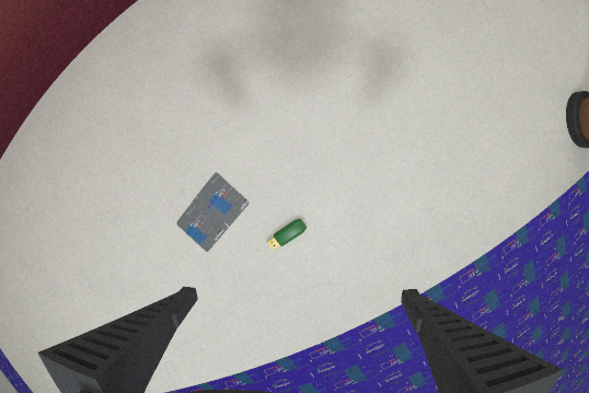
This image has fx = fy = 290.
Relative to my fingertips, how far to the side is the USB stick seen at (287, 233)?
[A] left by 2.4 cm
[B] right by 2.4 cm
[A]
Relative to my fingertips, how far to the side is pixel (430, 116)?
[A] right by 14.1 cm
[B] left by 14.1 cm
[A]
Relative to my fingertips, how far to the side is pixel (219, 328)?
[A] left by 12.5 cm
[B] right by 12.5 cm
[A]
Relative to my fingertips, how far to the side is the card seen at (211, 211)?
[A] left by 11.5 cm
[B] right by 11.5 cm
[A]
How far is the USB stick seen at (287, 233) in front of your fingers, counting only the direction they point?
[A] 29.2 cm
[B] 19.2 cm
[B]
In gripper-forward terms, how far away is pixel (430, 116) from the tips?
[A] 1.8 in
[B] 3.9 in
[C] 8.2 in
[C]
